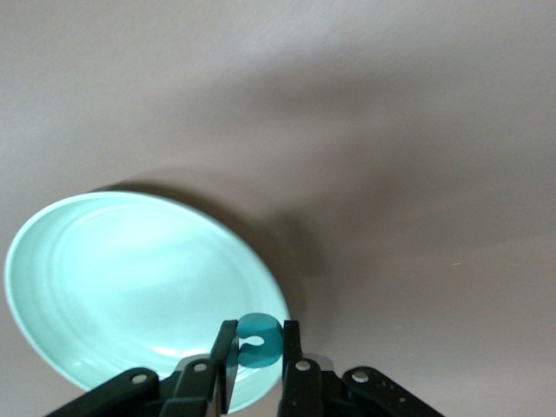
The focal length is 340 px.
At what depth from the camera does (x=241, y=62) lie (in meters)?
0.176

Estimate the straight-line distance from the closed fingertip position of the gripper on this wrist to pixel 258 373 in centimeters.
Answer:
10.0

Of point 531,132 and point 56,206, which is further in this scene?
point 56,206

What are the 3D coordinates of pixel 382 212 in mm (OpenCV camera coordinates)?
(61, 0, 202)

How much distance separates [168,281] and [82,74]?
0.138m

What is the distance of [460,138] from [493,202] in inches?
1.76

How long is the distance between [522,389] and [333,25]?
285mm

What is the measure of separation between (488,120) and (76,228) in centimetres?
25.3

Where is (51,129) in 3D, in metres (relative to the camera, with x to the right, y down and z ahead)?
(-0.140, -0.050, 0.203)

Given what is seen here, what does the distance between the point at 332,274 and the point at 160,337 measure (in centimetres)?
14.3

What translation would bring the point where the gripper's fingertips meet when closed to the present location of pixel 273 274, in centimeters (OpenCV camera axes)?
(0.5, -2.0, 6.5)

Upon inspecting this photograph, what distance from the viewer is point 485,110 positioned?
0.566ft

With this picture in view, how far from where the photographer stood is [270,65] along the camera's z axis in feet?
0.574

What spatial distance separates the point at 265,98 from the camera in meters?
0.182

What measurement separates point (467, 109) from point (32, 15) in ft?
0.767

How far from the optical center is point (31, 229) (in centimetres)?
21.0

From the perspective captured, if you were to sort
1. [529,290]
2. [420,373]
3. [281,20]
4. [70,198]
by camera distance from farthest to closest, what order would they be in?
1. [420,373]
2. [529,290]
3. [70,198]
4. [281,20]

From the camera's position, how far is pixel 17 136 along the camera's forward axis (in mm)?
208

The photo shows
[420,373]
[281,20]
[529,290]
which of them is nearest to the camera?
[281,20]

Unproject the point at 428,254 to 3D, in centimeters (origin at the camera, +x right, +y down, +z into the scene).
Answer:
(9.3, 2.7, 21.1)

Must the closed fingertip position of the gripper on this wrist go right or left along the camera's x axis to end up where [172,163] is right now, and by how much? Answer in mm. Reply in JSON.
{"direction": "left", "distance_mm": 55}

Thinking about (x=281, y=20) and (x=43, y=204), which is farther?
(x=43, y=204)

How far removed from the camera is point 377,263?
0.713ft

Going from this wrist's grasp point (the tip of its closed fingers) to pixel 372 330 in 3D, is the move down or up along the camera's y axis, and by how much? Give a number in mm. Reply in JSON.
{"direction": "down", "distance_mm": 23}

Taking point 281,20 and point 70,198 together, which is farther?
point 70,198

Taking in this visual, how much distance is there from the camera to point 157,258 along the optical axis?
0.747 feet

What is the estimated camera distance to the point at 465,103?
17.2 cm
